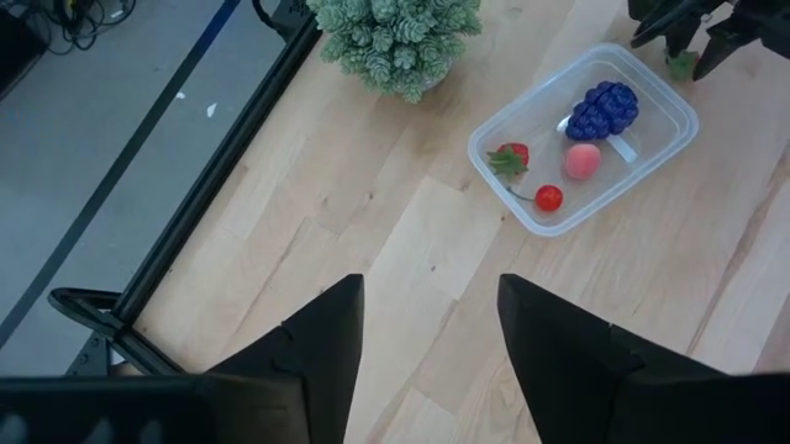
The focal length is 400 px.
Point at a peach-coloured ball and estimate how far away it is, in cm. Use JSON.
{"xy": [582, 160], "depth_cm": 36.5}
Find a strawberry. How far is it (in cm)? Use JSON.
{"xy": [509, 159], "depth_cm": 37.9}
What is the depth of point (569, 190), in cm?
38.8
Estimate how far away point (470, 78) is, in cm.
43.9
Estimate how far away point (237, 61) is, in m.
1.59
